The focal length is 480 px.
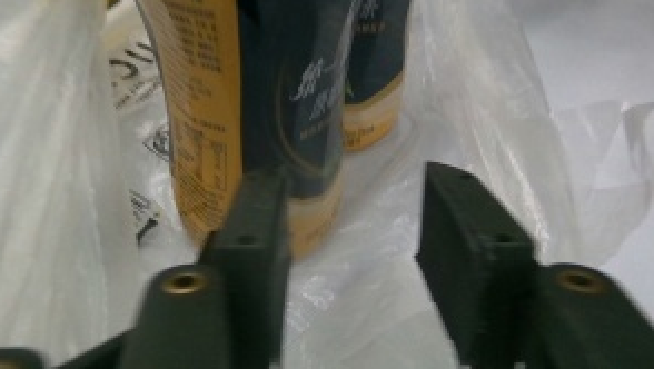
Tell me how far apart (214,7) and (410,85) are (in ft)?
0.51

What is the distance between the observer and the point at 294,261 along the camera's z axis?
0.17 m

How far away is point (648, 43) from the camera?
10.81 inches

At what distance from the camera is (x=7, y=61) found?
8.67 inches

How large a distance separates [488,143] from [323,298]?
0.345 feet

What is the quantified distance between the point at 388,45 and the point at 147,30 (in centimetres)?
9.1

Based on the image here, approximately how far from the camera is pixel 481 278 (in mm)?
75

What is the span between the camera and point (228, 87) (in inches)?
4.24

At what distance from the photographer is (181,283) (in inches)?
2.82

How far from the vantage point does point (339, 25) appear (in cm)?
10.6

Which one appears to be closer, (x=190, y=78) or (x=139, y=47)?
(x=190, y=78)

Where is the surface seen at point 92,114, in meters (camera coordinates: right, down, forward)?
(-0.099, -0.030, 0.199)

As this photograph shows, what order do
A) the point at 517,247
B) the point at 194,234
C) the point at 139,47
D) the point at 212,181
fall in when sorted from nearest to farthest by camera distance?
1. the point at 517,247
2. the point at 212,181
3. the point at 194,234
4. the point at 139,47

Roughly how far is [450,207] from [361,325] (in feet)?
0.27

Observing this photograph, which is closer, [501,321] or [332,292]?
[501,321]

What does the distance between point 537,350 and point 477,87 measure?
187 millimetres

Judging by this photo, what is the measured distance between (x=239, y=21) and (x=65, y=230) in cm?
11.7

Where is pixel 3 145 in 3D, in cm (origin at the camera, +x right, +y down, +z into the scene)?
(-13.1, -1.6, 18.9)

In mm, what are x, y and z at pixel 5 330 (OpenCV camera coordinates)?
(-100, 45, 146)

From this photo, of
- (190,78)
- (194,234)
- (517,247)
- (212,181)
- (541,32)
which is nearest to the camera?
(517,247)

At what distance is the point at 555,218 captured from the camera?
0.19m

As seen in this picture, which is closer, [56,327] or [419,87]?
[56,327]

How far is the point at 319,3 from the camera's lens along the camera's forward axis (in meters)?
0.10
